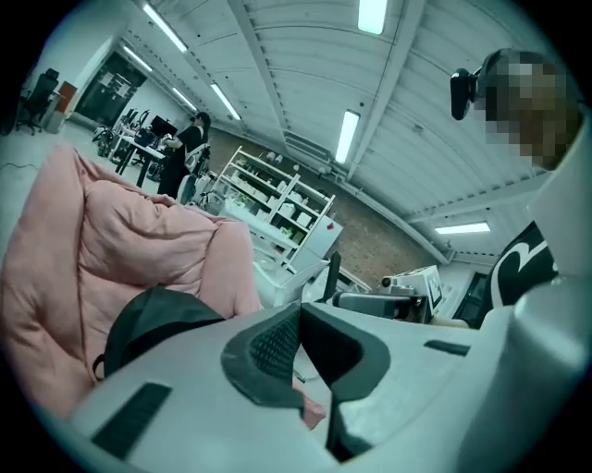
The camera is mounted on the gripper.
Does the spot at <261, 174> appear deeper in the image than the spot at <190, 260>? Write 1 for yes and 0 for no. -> 1
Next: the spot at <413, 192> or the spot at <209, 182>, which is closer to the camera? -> The spot at <413, 192>
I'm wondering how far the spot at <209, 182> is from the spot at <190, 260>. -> 4.17 m
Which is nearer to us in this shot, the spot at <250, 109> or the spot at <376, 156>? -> The spot at <376, 156>
